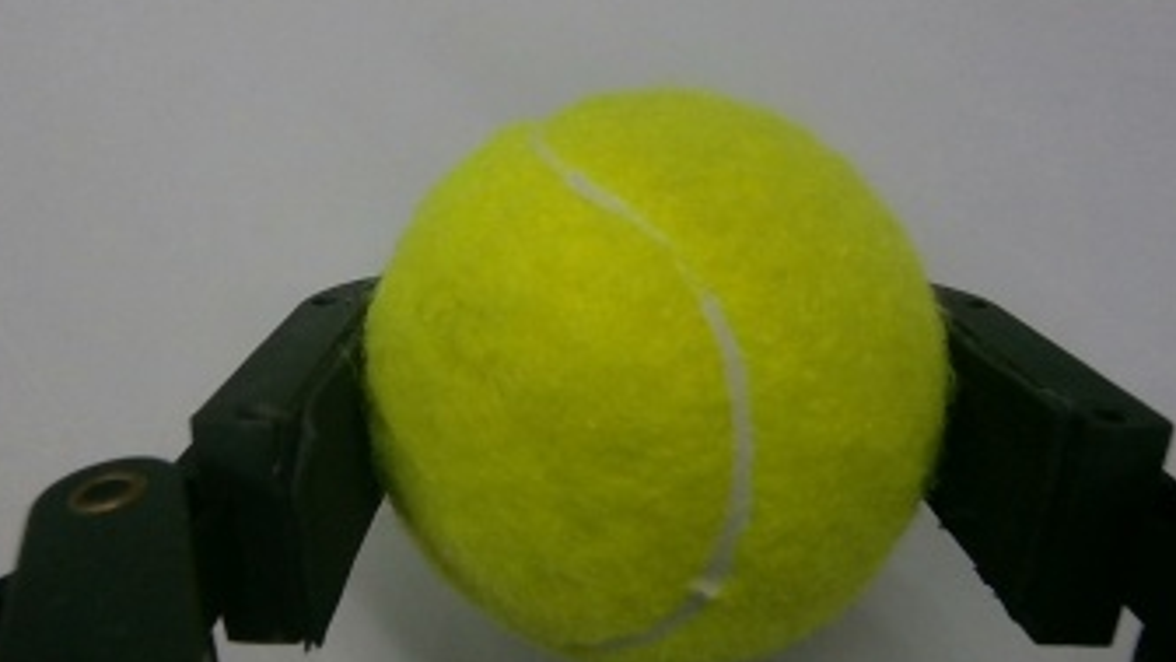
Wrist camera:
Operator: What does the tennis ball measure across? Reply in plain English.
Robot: Around 2.3 inches across.
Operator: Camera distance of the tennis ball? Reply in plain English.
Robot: Around 2.6 inches.
